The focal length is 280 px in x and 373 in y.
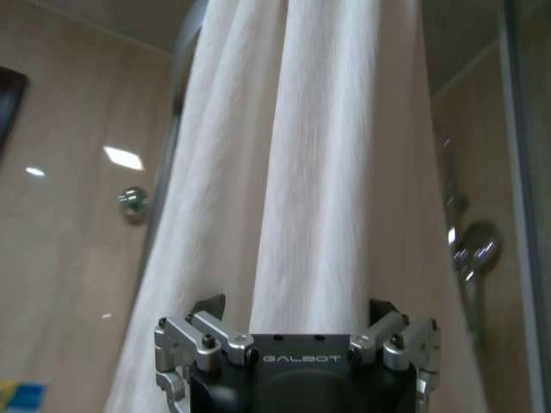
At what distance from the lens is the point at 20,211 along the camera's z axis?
1.046 m

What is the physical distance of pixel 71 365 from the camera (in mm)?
864

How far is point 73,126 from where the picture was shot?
44.84 inches

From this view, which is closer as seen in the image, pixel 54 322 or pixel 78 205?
pixel 54 322

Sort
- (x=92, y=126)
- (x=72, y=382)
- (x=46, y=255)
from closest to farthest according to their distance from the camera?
(x=72, y=382), (x=46, y=255), (x=92, y=126)

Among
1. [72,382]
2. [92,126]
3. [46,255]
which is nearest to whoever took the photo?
[72,382]

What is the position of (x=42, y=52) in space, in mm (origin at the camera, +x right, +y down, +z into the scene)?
(-1016, -501, 1196)

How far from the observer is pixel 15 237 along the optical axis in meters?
1.015

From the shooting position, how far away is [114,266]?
1010mm

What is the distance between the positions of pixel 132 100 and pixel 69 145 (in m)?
0.278

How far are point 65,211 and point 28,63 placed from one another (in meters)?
0.540

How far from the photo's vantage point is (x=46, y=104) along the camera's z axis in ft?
3.802

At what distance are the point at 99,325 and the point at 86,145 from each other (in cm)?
55.9

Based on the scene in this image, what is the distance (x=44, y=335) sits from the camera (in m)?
0.874

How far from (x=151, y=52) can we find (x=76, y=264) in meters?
0.720

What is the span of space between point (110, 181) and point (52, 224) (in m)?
0.232

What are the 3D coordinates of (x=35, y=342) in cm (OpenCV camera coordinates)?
(-75.9, 31.0, 86.4)

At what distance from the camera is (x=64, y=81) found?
1.173m

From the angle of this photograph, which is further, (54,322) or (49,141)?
(49,141)

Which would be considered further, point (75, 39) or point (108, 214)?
point (75, 39)

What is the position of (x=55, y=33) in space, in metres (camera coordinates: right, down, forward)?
(-0.967, -0.566, 1.204)

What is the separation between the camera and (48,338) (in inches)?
34.43

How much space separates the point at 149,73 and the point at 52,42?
42.4cm
